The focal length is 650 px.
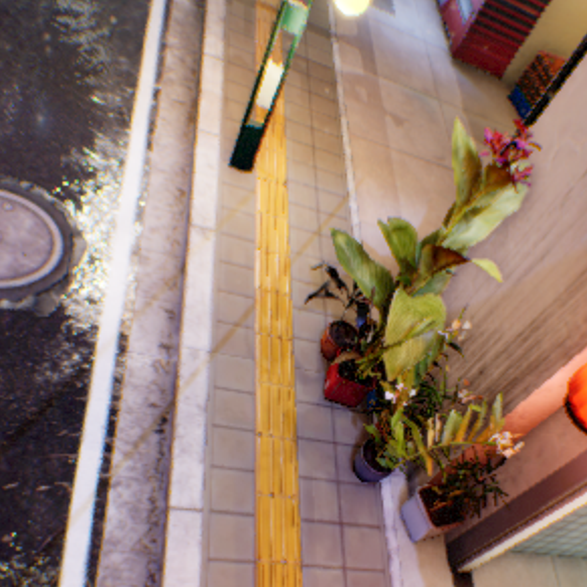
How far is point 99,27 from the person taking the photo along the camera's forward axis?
7984 millimetres

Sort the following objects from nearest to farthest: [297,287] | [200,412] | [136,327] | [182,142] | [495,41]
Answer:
[200,412] < [136,327] < [297,287] < [182,142] < [495,41]

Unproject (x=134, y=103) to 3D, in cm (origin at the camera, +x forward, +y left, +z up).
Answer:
(734, 160, 187)

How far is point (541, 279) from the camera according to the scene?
13.4 ft

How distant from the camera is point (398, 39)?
404 inches

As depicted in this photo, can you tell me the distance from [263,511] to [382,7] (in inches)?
342

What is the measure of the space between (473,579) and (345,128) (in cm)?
549

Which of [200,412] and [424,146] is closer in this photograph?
[200,412]

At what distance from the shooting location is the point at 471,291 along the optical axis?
4.88m

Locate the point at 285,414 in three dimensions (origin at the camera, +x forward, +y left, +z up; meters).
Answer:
(5.13, 0.06, -0.99)

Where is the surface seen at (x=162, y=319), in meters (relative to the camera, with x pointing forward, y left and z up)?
(5.60, 1.08, -0.26)

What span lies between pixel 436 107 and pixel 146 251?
5.18m

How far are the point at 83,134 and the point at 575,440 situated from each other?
5.31 meters

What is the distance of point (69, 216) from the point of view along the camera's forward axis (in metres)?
6.01

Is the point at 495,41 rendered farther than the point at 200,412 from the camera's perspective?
Yes

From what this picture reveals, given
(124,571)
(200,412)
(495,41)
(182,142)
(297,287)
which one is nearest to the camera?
(124,571)

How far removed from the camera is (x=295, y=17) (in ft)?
19.0

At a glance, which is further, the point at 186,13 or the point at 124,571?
the point at 186,13

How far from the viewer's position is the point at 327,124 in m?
8.09

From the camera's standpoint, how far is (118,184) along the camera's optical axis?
6.48 m

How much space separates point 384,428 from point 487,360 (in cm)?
90

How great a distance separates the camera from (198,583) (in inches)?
158

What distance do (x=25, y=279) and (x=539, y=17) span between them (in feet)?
27.2
